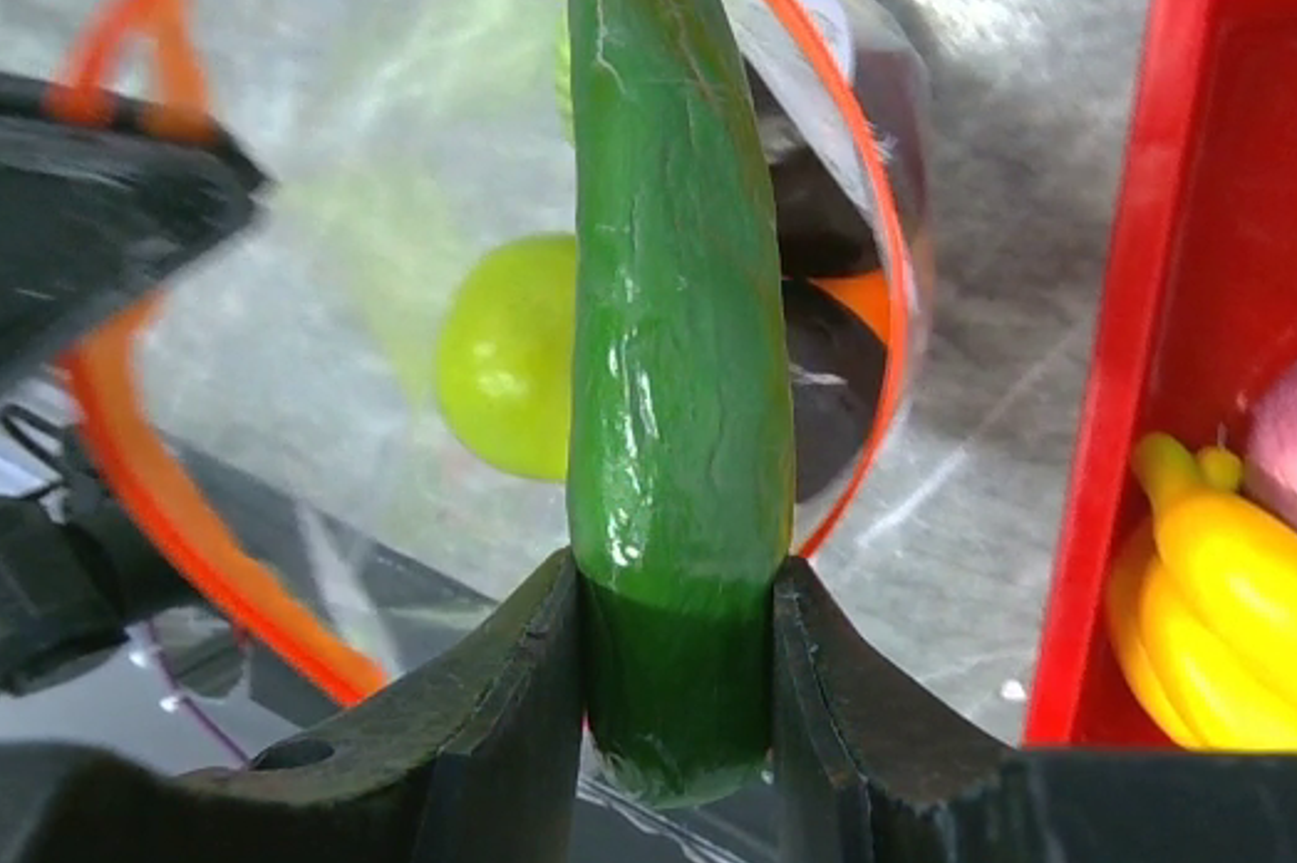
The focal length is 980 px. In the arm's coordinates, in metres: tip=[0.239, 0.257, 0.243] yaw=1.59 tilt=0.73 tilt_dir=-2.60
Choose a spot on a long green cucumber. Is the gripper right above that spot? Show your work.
Long green cucumber: pixel (675, 336)
Spot straight below the gripper: (861, 435)
Offset right in the image ≈ 0.007 m (as if seen from straight overhead; perspective puts the point's pixel left of the landing spot)
Offset up in the image ≈ 0.039 m
Image right, in the arm's axes = (cos(yaw), sin(yaw)) = (cos(1.59), sin(1.59)) = (-0.019, 1.000)
Image up, in the arm's axes = (-sin(yaw), cos(yaw)) = (-1.000, -0.019)
Move = offset right × image right + offset up × image up = 0.007 × (-0.019, 1.000) + 0.039 × (-1.000, -0.019) = (-0.039, 0.006) m
Target = tip + move = (0.239, 0.257) + (-0.039, 0.006) = (0.200, 0.263) m
Length of the move = √((-0.039)² + 0.006²) = 0.039 m
Lined up (within 0.02 m)? 0.039 ≥ 0.02, so no
